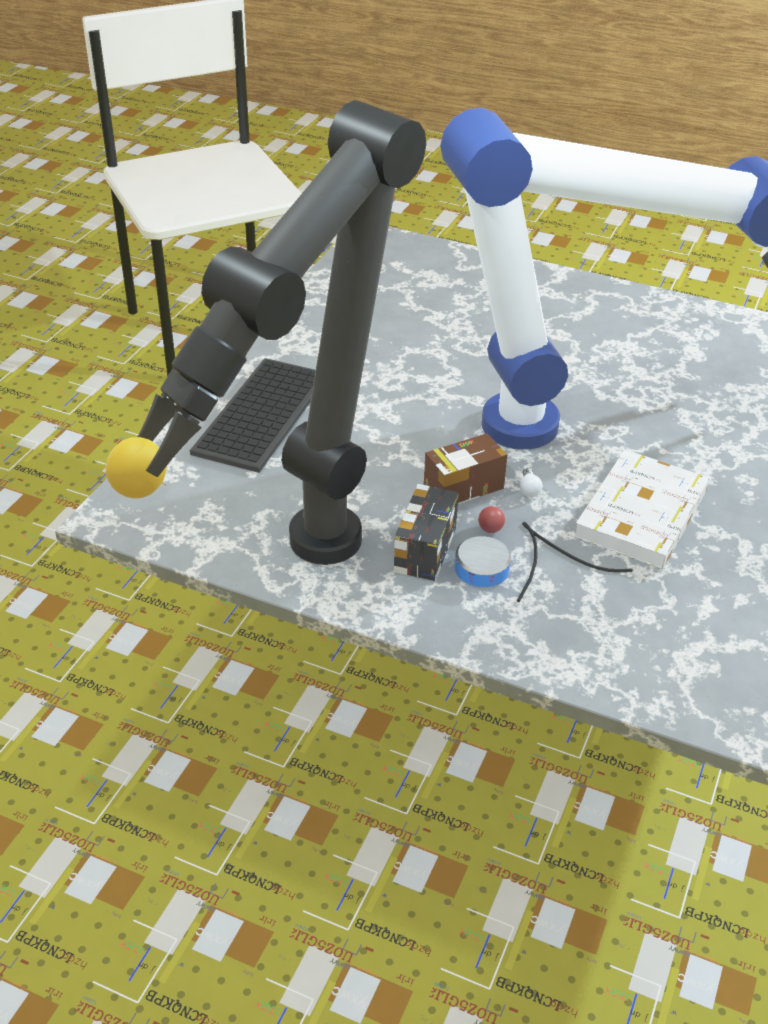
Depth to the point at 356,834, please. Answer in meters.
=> 2.21 metres.
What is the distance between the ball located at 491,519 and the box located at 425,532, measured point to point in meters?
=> 0.14 metres.
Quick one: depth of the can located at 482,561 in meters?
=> 1.81 metres.
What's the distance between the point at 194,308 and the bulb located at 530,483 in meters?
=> 1.89 metres.
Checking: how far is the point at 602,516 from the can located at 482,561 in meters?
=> 0.23 metres.
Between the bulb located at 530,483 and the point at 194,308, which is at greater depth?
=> The point at 194,308.
